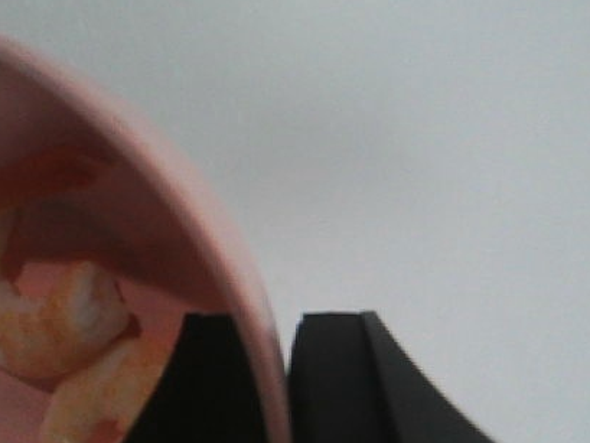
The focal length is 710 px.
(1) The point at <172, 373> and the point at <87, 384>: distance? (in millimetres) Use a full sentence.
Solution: The estimated distance from the point at <87, 384> to the point at <172, 373> is 76 mm.
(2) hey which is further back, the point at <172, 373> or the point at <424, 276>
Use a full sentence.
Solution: Of the two, the point at <172, 373> and the point at <424, 276>, the farther is the point at <424, 276>.
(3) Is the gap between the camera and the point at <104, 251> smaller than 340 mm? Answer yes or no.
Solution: yes
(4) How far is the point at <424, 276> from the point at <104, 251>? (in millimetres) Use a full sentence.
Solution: The straight-line distance between the point at <424, 276> and the point at <104, 251> is 115 mm.
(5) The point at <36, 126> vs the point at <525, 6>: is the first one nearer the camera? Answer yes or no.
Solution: yes
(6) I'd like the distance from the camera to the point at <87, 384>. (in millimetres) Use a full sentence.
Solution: The point at <87, 384> appears at a camera distance of 163 mm.
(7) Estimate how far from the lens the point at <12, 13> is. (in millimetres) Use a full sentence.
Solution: The photo places the point at <12, 13> at a depth of 222 mm.
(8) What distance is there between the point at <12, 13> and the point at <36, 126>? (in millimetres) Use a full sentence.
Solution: Going straight from the point at <12, 13> to the point at <36, 126> covers 97 mm.
